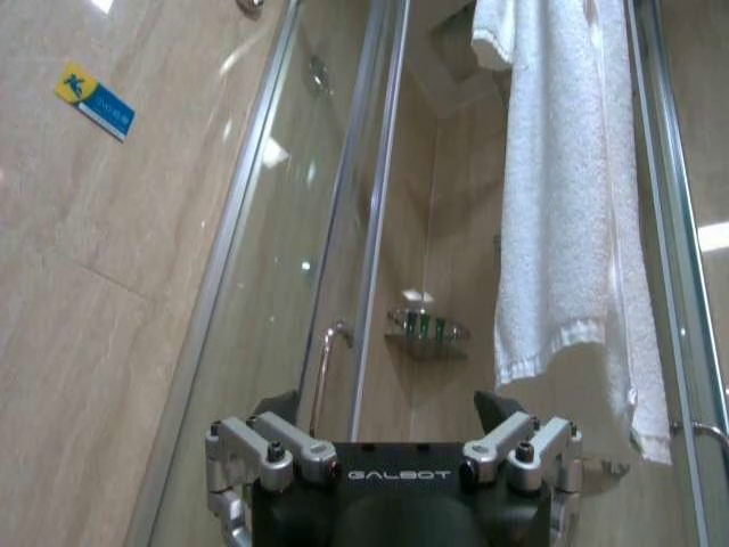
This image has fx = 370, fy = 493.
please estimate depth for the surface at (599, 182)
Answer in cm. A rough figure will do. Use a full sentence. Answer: The surface at (599, 182) appears at a camera distance of 37 cm.
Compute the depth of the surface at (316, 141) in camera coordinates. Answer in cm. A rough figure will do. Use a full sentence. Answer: The estimated depth of the surface at (316, 141) from the camera is 112 cm.
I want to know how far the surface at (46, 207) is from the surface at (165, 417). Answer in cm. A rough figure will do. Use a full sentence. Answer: distance from the surface at (46, 207) to the surface at (165, 417) is roughly 35 cm
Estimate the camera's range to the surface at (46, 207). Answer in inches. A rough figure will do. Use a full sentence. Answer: The distance between the lens and the surface at (46, 207) is 26 in.
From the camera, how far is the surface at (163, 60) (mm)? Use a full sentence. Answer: Along the camera's viewing axis, the surface at (163, 60) is 826 mm out.
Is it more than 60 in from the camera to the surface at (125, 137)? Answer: No
